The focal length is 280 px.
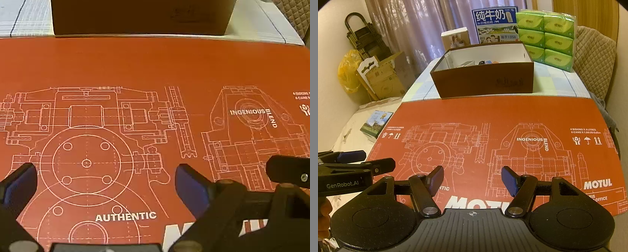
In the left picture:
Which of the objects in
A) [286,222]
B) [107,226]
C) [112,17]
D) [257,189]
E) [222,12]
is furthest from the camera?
[222,12]

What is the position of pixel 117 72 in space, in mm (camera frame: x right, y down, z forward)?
(-59, -86, 438)

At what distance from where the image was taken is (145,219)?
1.012 ft

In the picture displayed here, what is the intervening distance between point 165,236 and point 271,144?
0.217 m

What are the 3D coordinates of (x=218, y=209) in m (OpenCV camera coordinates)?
(0.020, 0.026, 0.084)

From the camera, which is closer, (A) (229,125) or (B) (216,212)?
(B) (216,212)

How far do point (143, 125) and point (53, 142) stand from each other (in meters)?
0.123

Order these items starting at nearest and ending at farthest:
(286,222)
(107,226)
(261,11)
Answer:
1. (286,222)
2. (107,226)
3. (261,11)

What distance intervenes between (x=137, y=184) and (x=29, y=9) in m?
0.424

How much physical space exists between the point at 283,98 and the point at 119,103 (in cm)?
29.7

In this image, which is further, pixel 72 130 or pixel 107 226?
pixel 72 130

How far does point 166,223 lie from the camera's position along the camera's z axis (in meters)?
0.309

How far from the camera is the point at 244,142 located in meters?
0.400

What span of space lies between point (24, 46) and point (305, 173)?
0.460 m

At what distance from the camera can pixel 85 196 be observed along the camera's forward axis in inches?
12.19

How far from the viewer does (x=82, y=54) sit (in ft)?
1.472

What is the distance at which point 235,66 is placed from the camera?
49.9 cm

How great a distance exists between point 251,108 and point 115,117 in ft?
0.726

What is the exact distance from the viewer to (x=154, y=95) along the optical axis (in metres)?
0.422

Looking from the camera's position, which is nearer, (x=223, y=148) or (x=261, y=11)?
(x=223, y=148)

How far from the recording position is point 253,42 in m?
0.559

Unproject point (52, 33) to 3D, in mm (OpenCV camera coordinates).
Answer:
(-183, -168, 465)

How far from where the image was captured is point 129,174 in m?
0.338
